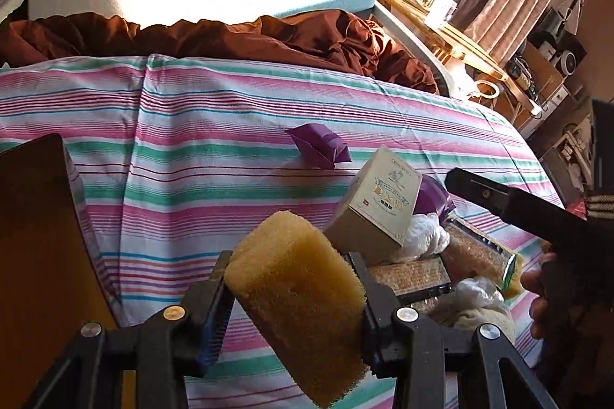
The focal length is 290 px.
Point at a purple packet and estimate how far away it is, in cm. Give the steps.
Pixel: (320, 148)
Endpoints: (302, 156), (336, 133)
Span in pixels = sqrt((336 - 302)^2 + (156 - 133)^2) = 41 px
True span ≈ 3.8 cm
Distance = focal length * true span / span in pixels = 290 * 3.8 / 41 = 26.9 cm
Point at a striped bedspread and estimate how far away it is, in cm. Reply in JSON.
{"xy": [182, 152], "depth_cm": 24.4}
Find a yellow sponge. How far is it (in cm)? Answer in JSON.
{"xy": [292, 283], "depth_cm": 8.3}
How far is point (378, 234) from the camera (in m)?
0.201
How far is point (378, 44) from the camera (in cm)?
62.2
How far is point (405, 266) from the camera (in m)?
0.225
